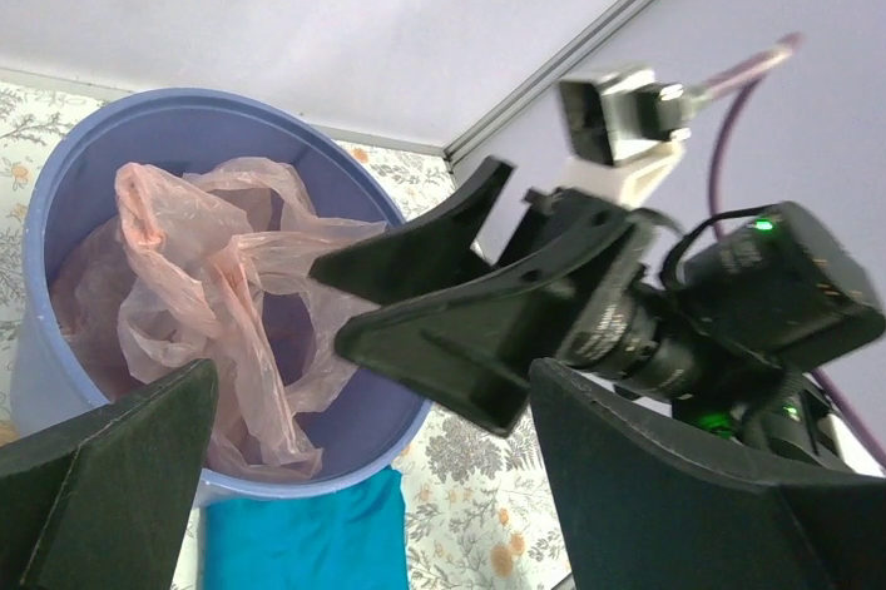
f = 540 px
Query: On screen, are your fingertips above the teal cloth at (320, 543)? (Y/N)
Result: Y.
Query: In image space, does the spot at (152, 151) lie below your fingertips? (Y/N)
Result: N.
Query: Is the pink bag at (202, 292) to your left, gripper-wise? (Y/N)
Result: Y.
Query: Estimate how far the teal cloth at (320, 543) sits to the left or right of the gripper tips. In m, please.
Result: Left by 0.059 m.
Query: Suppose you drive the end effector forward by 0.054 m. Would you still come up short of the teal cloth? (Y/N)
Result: Y.
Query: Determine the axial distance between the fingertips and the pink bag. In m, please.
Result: 0.093 m.
